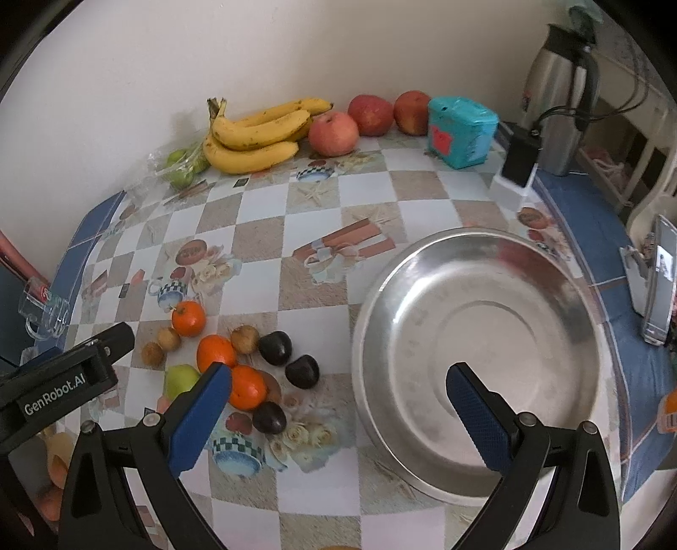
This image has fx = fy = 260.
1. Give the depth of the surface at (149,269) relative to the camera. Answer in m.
0.300 m
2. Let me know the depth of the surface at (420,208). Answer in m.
0.274 m
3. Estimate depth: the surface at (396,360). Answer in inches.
8.0 in
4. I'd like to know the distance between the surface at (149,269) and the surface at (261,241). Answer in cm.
18.3 cm
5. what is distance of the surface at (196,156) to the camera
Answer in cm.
35.0 cm
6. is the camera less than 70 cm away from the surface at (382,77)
Yep
